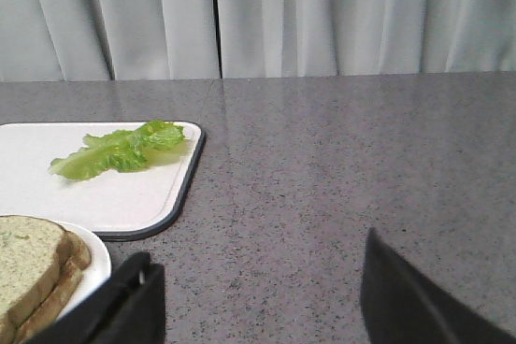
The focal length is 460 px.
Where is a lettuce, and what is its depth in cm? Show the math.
Pixel: (124, 151)
Edges: (50, 166), (183, 137)
Apparent size = sqrt((183 - 50)**2 + (166 - 137)**2) = 136 px
True size ~ 15.1 cm
Depth = focal length * true size / apparent size = 460 * 15.1 / 136 = 51.1 cm
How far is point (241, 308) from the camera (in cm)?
36.1
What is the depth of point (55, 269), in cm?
35.7
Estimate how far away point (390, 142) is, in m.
0.584
